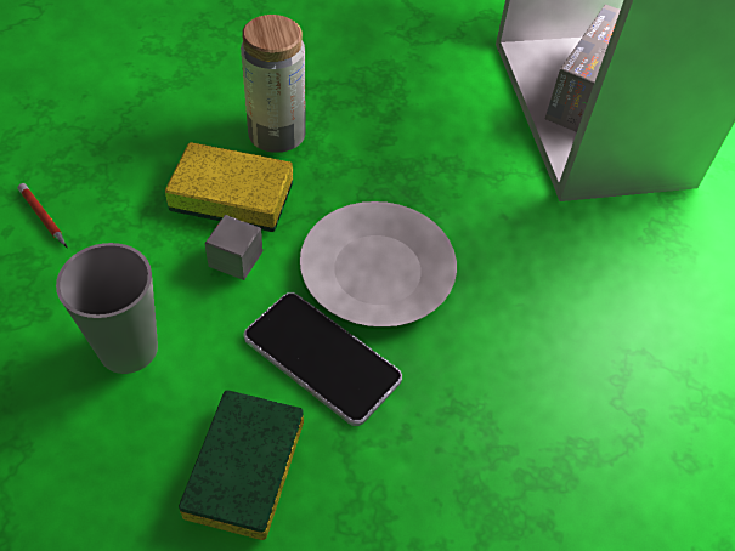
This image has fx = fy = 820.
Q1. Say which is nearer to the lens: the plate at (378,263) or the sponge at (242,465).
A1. sponge

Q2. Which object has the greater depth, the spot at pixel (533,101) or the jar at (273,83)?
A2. spot at pixel (533,101)

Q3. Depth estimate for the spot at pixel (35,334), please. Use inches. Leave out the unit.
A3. 29.5

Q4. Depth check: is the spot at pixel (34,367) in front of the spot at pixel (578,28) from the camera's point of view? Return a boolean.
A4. true

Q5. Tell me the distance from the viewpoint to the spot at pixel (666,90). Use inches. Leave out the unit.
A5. 30.3

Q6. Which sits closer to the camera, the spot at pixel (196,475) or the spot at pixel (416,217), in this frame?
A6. spot at pixel (196,475)

